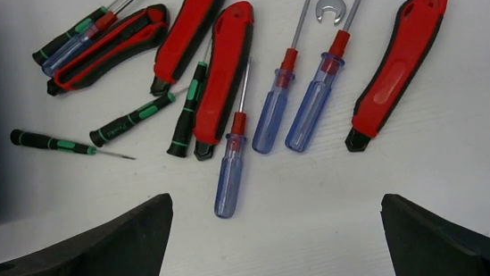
[request] Would moving the black-and-green screwdriver at [26, 138] a bit to the left, as the camera sees it, bring it sideways closer to the blue screwdriver at [276, 103]? Answer in JSON.
[reply] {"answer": "no"}
[request] To shift a zoomed-in viewing window from the black-and-green screwdriver at [26, 138] over to the red-and-black utility knife at [420, 15], would the window move right or left? Answer in JSON.
[reply] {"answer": "right"}
[request] Was the camera aimed too far left to have the red-and-black utility knife at [420, 15] centred? Answer in JSON.
[reply] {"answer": "yes"}
[request] Sorting the red-and-black utility knife at [420, 15] and the blue screwdriver at [276, 103] by pixel row counted from the top, largest first, which ends up first in the list: the blue screwdriver at [276, 103] or the red-and-black utility knife at [420, 15]? Answer in JSON.
[reply] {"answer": "the blue screwdriver"}
[request] Which is safer from a crop that removes the bottom part of the photo, the red-and-black utility knife at [420, 15] or the blue screwdriver at [276, 103]? Answer in JSON.
[reply] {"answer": "the red-and-black utility knife"}
